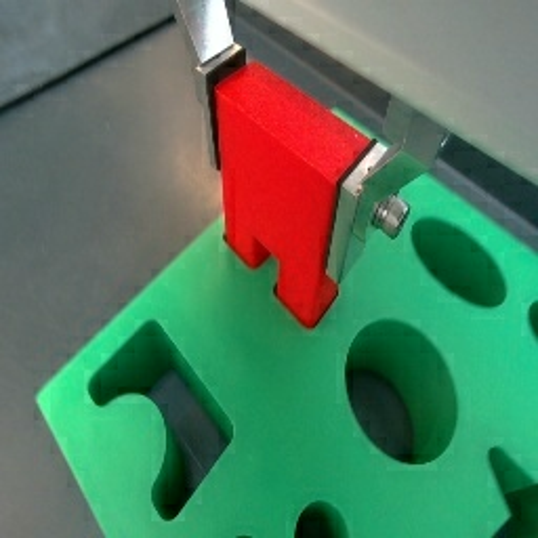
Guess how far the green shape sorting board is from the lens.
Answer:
168 mm
